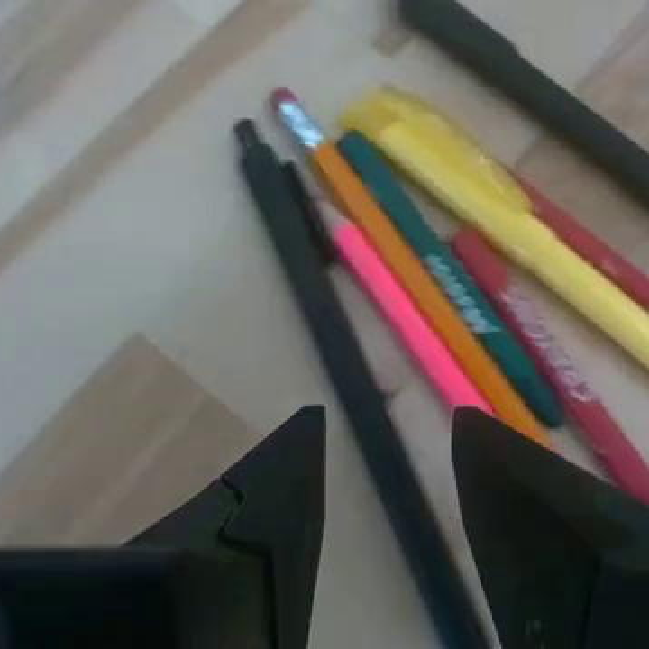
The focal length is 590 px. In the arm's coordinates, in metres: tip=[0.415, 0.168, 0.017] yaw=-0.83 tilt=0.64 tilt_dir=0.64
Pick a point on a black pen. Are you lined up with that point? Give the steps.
Black pen: pixel (334, 343)
Going straight down, the gripper lands at: (375, 439)
Gap right in the picture ≈ -0.009 m
Gap up in the picture ≈ 0.021 m
Picture right, in the arm's axes = (cos(yaw), sin(yaw)) = (cos(-0.83), sin(-0.83)) = (0.675, -0.738)
Picture up, in the arm's axes = (-sin(yaw), cos(yaw)) = (0.738, 0.675)
Move = gap right × picture right + gap up × picture up = -0.009 × (0.675, -0.738) + 0.021 × (0.738, 0.675) = (0.009, 0.021) m
New position = tip + move = (0.415, 0.168) + (0.009, 0.021) = (0.424, 0.189) m
Length of the move = √(0.009² + 0.021²) = 0.023 m
Lined up (within 0.02 m)? 0.023 ≥ 0.02, so no
